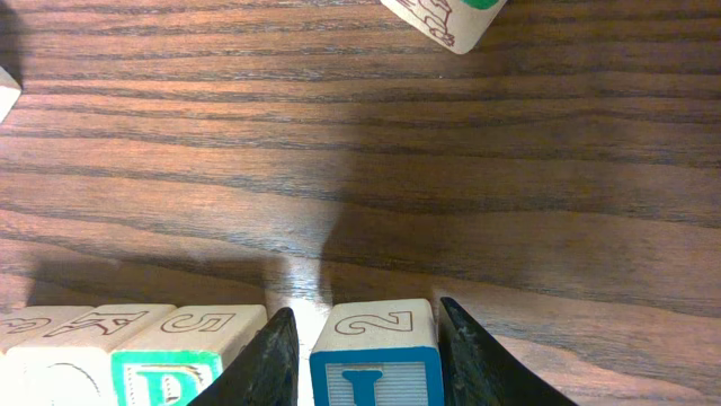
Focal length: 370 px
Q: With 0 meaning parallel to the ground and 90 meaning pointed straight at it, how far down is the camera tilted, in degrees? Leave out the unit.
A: 82
